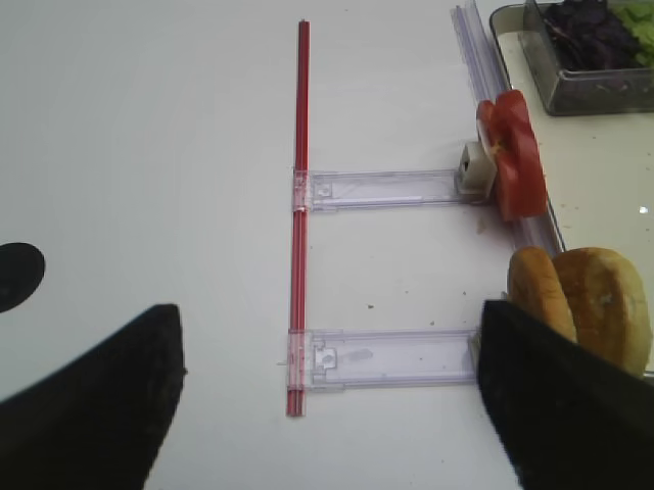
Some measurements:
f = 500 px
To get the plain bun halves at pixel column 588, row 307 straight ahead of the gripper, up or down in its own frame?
down
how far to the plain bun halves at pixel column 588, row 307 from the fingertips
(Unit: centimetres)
21
